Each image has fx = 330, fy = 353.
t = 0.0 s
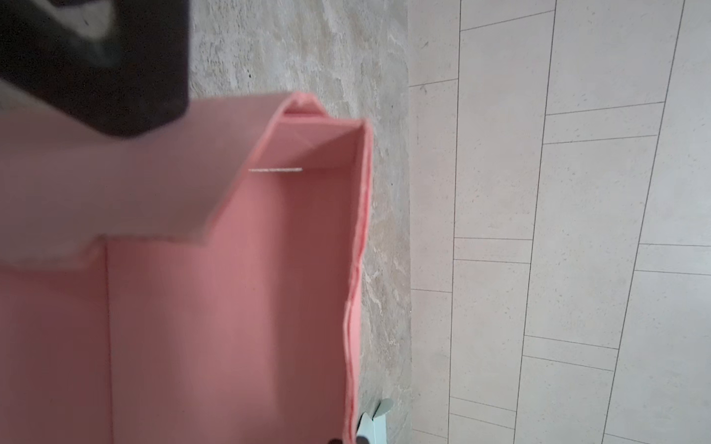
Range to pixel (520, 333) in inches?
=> 23.0in or so.
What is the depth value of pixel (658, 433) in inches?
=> It's roughly 20.7in from the lens.
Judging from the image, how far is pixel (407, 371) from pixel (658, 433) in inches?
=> roughly 16.0in
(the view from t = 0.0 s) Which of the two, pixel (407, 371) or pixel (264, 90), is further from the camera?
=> Looks like pixel (407, 371).
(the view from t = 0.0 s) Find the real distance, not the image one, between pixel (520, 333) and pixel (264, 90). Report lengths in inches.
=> I get 22.2in.
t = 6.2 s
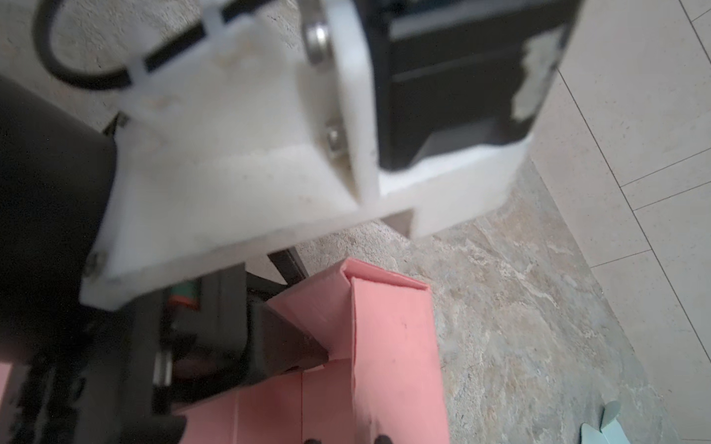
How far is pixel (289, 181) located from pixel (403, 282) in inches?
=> About 2.7in apart.
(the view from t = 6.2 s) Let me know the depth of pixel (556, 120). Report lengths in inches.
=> About 21.1in.
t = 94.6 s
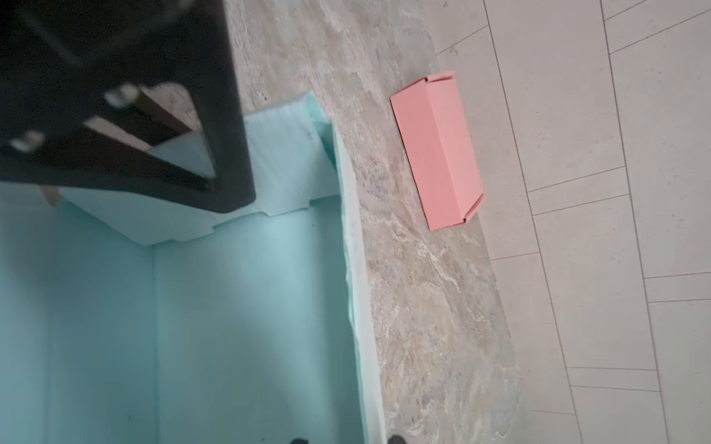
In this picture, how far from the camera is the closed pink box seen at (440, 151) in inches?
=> Somewhere near 14.9in.
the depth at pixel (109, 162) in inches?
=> Somewhere near 3.2in.
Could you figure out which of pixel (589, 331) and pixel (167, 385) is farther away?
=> That would be pixel (589, 331).
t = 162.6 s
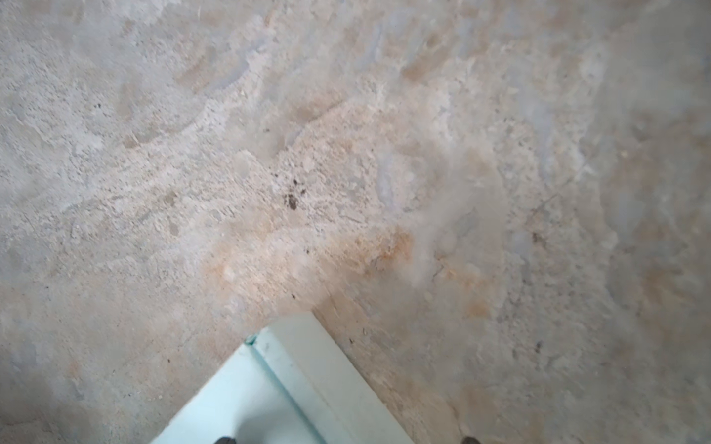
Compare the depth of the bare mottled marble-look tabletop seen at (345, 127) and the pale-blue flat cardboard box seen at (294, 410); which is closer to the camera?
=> The pale-blue flat cardboard box is closest.
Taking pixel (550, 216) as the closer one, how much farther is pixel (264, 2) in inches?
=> Around 1.3in deeper.
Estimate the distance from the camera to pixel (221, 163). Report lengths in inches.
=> About 5.7in.
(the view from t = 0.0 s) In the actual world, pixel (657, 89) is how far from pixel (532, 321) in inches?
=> It's about 13.6in.
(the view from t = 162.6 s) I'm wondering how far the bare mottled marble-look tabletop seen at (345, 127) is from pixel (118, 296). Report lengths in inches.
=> ~5.2in
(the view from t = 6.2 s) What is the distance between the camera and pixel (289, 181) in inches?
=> Somewhere near 2.6in.
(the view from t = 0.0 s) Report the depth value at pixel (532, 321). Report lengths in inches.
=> About 22.6in from the camera.
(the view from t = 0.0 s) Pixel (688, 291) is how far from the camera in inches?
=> Roughly 19.3in.
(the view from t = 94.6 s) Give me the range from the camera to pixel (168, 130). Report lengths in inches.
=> Depth: 4.2in.
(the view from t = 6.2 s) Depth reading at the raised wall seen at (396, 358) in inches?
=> 4.2in, roughly.
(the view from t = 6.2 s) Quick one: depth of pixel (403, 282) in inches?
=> It's 4.8in away.
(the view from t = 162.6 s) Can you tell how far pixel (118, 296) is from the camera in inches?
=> 6.1in.
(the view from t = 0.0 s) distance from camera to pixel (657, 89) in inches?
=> It's roughly 18.7in from the lens.
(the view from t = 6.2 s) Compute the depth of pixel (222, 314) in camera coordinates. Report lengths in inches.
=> 2.8in, roughly.
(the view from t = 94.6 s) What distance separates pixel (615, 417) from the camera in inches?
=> Its depth is about 22.6in.
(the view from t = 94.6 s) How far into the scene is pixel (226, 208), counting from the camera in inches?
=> 4.4in, roughly.
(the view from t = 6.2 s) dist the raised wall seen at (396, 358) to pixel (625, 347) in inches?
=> Straight line: 23.1in.
